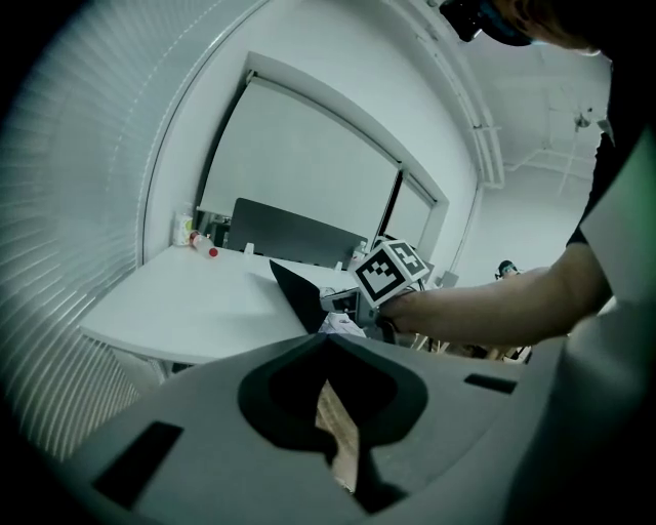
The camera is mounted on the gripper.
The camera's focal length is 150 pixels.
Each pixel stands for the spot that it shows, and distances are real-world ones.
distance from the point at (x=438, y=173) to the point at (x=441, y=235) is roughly 74 centimetres
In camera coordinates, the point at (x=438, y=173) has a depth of 125 centimetres.
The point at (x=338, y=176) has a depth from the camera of 94 centimetres.
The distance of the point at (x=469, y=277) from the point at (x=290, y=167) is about 326 centimetres.
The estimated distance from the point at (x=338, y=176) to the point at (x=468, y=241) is 277 centimetres.
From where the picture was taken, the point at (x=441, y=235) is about 163 centimetres away.
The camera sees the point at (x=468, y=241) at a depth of 220 centimetres.
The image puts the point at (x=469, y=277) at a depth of 223 centimetres.
